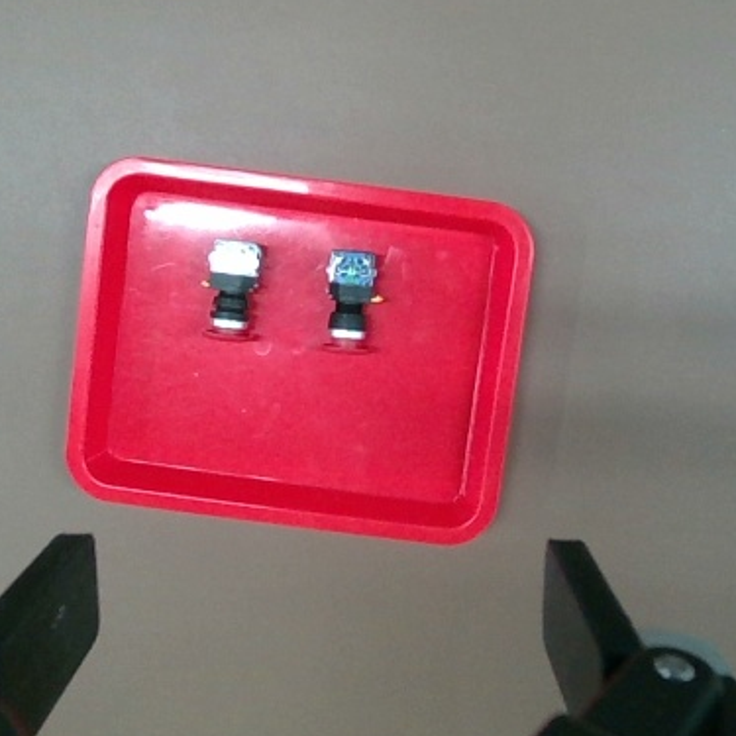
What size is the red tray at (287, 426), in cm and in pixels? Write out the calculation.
Real span ≈ 33.5 cm
Edge pixels: (79, 324), (515, 378)
Span in pixels = sqrt((515 - 79)^2 + (378 - 324)^2) = 439 px
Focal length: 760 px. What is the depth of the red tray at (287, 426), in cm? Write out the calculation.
Depth = focal length * real span / span in pixels = 760 * 33.5 / 439 = 58.0 cm
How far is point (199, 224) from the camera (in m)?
0.597
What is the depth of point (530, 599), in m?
0.621
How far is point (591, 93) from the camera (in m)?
0.589
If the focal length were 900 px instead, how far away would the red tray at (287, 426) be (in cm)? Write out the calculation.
Depth = focal length * real span / span in pixels = 900 * 33.5 / 439 = 68.7 cm
